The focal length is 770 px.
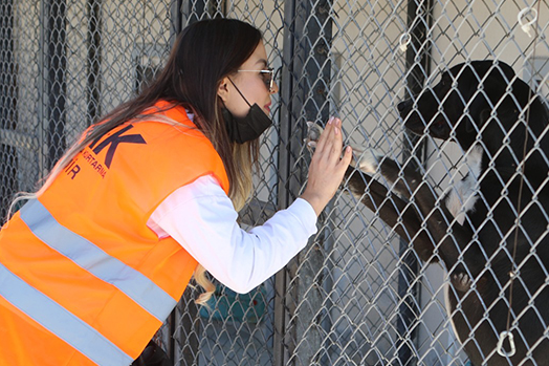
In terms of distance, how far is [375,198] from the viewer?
2.63 m

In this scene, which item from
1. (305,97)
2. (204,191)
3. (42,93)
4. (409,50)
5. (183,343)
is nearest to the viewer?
(204,191)

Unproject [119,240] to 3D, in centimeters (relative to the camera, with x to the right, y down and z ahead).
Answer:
(-37, 14, 185)

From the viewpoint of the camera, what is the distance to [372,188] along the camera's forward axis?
2610 mm

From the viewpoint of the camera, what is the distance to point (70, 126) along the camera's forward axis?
6.81 m

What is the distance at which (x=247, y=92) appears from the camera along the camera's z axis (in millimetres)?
2069

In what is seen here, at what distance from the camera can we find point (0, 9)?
441 cm

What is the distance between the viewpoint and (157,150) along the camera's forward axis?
6.04 feet

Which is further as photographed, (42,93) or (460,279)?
(42,93)

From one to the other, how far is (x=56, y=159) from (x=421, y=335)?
2.58m

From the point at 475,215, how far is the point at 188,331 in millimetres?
1094

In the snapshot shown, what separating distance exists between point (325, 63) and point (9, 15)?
274 cm

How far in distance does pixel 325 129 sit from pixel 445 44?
2846mm

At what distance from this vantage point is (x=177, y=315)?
279cm

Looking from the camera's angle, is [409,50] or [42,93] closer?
[42,93]

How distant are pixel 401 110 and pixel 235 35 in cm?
105

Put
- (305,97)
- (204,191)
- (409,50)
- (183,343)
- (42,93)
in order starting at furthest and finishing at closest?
(409,50) > (42,93) > (183,343) > (305,97) > (204,191)

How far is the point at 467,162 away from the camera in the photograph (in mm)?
2766

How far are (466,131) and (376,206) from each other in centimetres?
51

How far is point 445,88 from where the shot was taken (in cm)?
279

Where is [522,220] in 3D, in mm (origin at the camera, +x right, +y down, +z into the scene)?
(812, 123, 2520)

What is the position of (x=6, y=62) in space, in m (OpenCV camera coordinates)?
(-1.50, -0.67, 4.39)

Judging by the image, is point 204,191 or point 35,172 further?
point 35,172
